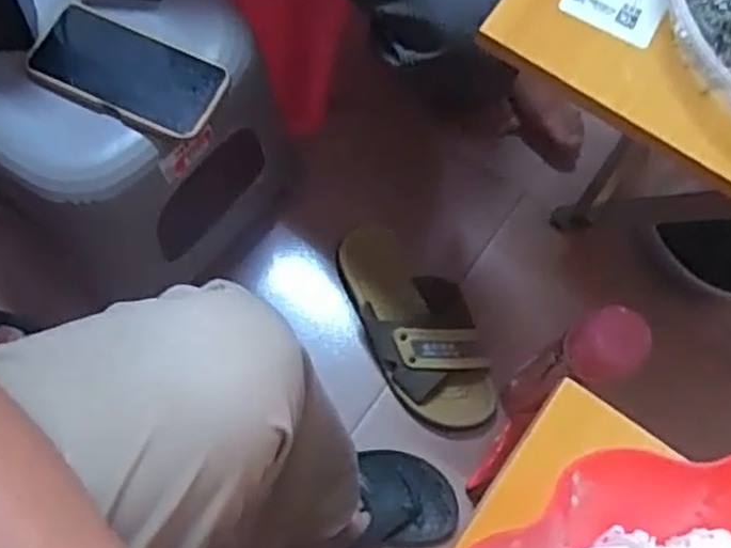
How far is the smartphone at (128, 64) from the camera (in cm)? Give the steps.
Opposite edges: (42, 38), (213, 114)
Actual span across the line of sight ≈ 16.2 cm
Apparent span = √((213 - 42)² + (114 - 38)²) = 187 px
Focal length ≈ 790 px
Distance from the camera = focal length × actual span / apparent span = 790 × 16.2 / 187 = 68.4 cm
